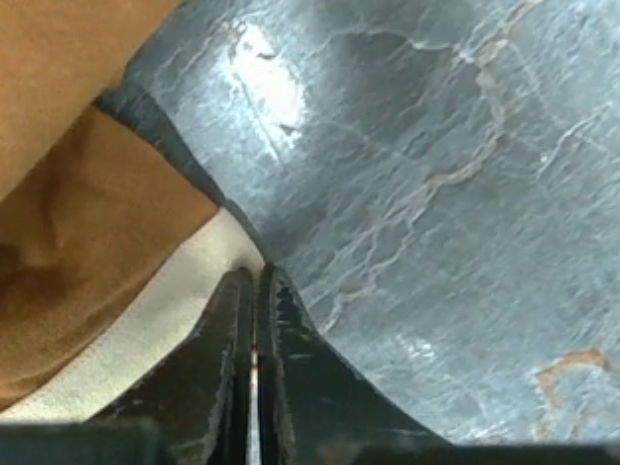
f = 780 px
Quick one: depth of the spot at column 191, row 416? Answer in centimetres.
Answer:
8.2
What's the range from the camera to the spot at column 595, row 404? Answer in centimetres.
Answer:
15.2
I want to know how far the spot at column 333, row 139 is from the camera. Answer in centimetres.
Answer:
14.1
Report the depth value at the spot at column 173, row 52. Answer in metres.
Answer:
0.139
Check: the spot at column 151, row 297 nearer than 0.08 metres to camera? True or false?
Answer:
False
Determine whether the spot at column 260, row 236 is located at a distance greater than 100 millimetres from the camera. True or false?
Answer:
True
